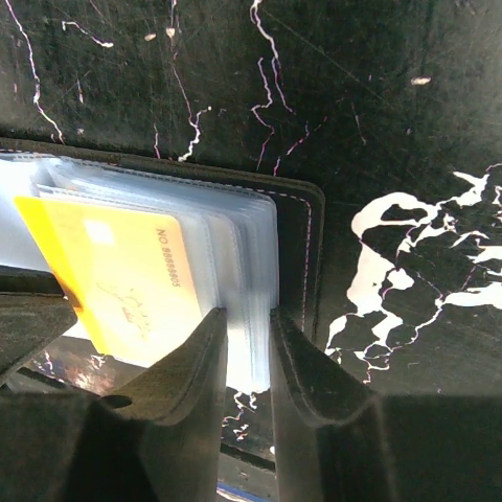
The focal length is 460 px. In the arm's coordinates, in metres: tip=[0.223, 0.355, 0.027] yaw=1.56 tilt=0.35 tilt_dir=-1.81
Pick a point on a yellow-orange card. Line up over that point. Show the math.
Yellow-orange card: at (112, 248)
Spot straight below the gripper: (240, 283)
Gap right in the image ≈ -0.036 m
Gap up in the image ≈ 0.021 m
Image right, in the arm's axes = (cos(yaw), sin(yaw)) = (cos(1.56), sin(1.56)) = (0.011, 1.000)
Image up, in the arm's axes = (-sin(yaw), cos(yaw)) = (-1.000, 0.011)
Move = gap right × image right + gap up × image up = -0.036 × (0.011, 1.000) + 0.021 × (-1.000, 0.011) = (-0.021, -0.036) m
Goal = tip + move = (0.223, 0.355) + (-0.021, -0.036) = (0.202, 0.319) m
Length of the move = √((-0.021)² + (-0.036)²) = 0.042 m
Lined up before the move (within 0.02 m)? 0.042 ≥ 0.02, so no
